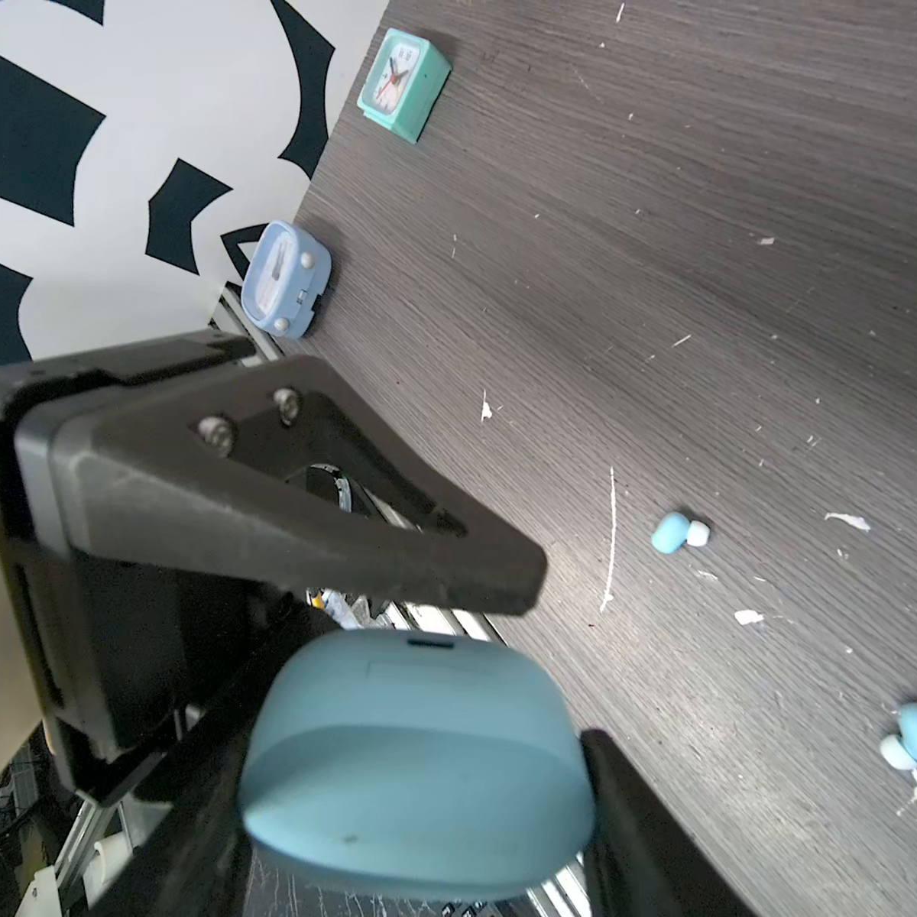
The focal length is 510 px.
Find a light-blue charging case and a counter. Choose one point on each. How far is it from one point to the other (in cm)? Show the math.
Light-blue charging case: pixel (413, 801), depth ≈ 7.8 cm
Counter: pixel (828, 239), depth ≈ 24.5 cm
Gap in the image plane ≈ 24.7 cm
Depth gap = 24.5 - 7.8 = 16.7 cm
Distance = √(gap in the image plane² + depth gap²) = √(24.7² + 16.7²) = 29.8 cm
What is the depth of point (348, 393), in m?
0.120
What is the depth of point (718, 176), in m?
0.278
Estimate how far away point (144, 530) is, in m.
0.082
